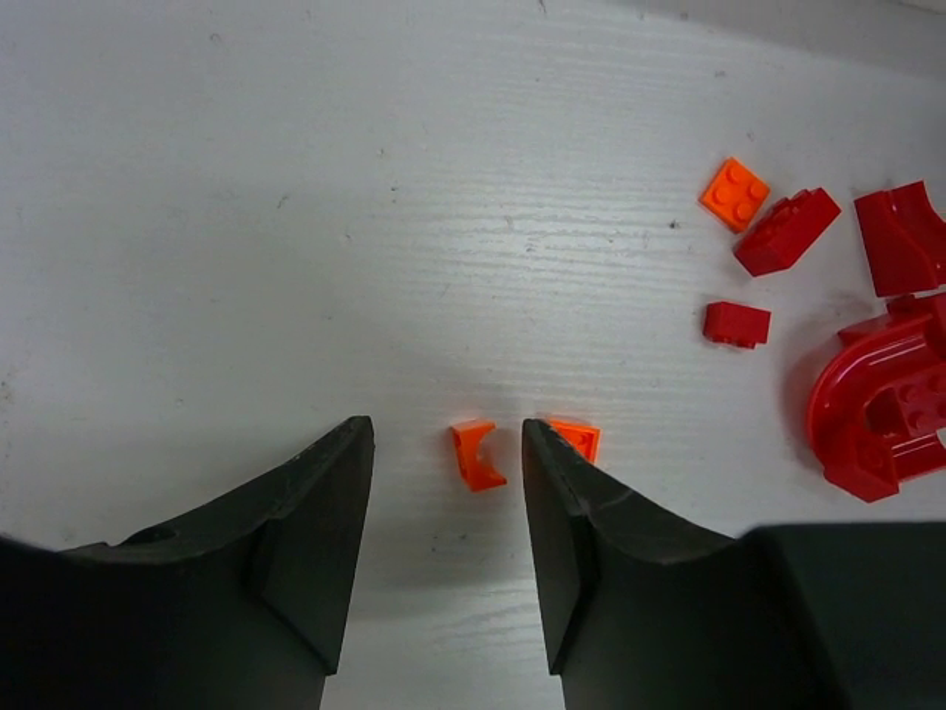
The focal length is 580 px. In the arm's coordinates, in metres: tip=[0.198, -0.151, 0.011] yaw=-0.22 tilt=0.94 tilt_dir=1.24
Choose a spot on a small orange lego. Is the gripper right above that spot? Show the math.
Small orange lego: pixel (475, 454)
Going straight down, the gripper lands at: (450, 424)
Error right in the picture ~ 0.006 m
Error up in the picture ~ -0.008 m
Picture right, in the arm's axes = (cos(yaw), sin(yaw)) = (cos(-0.22), sin(-0.22)) = (0.976, -0.218)
Picture up, in the arm's axes = (-sin(yaw), cos(yaw)) = (0.218, 0.976)
Move = error right * picture right + error up * picture up = 0.006 * (0.976, -0.218) + (-0.008) * (0.218, 0.976) = (0.004, -0.009) m
Target = tip + move = (0.198, -0.151) + (0.004, -0.009) = (0.202, -0.160) m
Length of the move = sqrt(0.004**2 + (-0.009)**2) = 0.010 m
Lined up (within 0.02 m)? 0.010 < 0.02, so yes
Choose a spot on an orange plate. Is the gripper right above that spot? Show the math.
Orange plate: pixel (735, 193)
Going straight down, the gripper lands at: (450, 424)
Error right in the picture ~ 0.084 m
Error up in the picture ~ 0.067 m
Picture right, in the arm's axes = (cos(yaw), sin(yaw)) = (cos(-0.22), sin(-0.22)) = (0.976, -0.218)
Picture up, in the arm's axes = (-sin(yaw), cos(yaw)) = (0.218, 0.976)
Move = error right * picture right + error up * picture up = 0.084 * (0.976, -0.218) + 0.067 * (0.218, 0.976) = (0.097, 0.047) m
Target = tip + move = (0.198, -0.151) + (0.097, 0.047) = (0.295, -0.104) m
Length of the move = sqrt(0.097**2 + 0.047**2) = 0.108 m
Lined up (within 0.02 m)? 0.108 >= 0.02, so no
